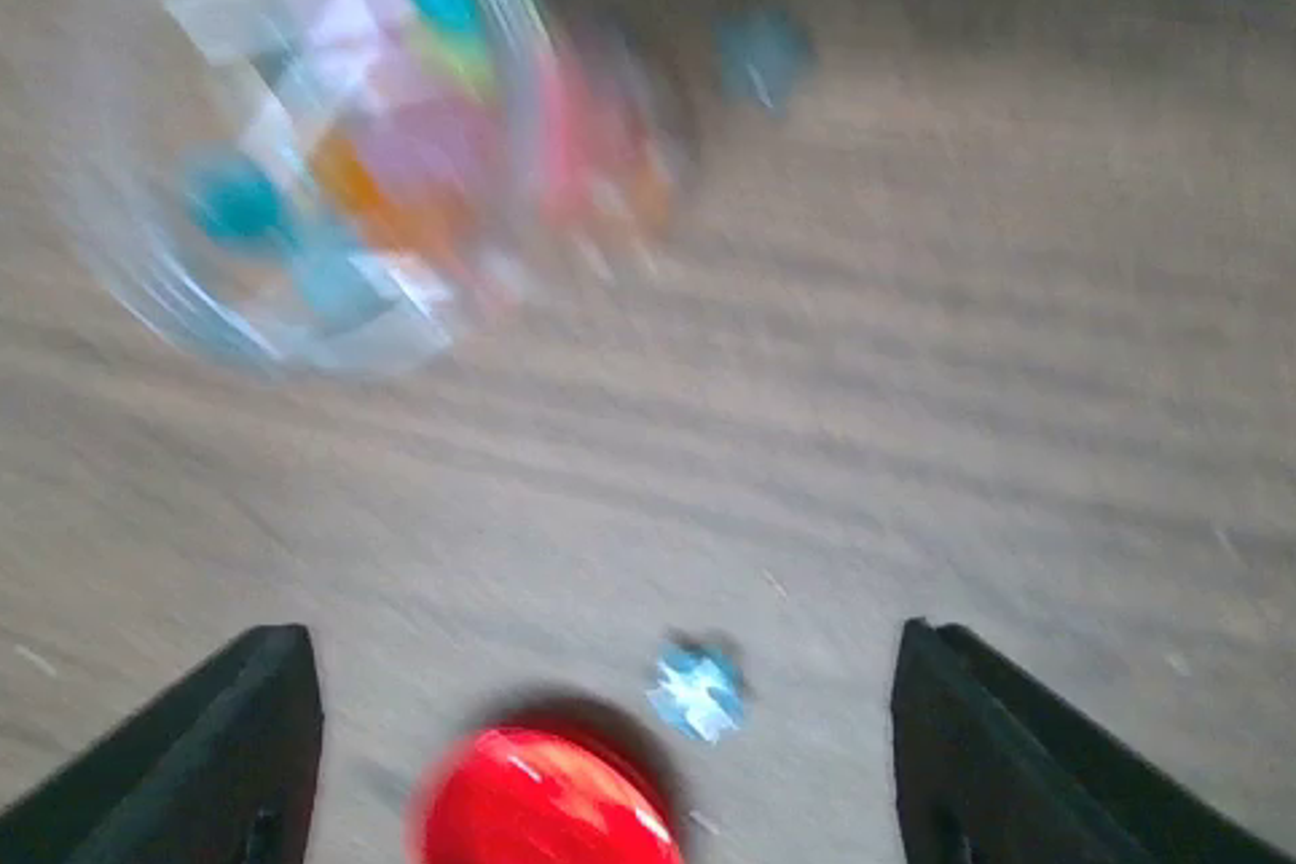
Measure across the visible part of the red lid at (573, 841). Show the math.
Physical span ≈ 6.4 cm
Endpoints: (414, 841), (674, 841)
Span in pixels = 674 - 414 = 260 px
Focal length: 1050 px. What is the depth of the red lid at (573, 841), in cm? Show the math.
Distance = focal length · physical span / span in pixels = 1050 · 6.4 / 260 = 25.8 cm
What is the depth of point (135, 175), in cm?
27.1
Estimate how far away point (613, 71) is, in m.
0.236
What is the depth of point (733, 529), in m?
0.239
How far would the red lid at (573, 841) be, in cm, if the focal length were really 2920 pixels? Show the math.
Distance = focal length · physical span / span in pixels = 2920 · 6.4 / 260 = 71.9 cm
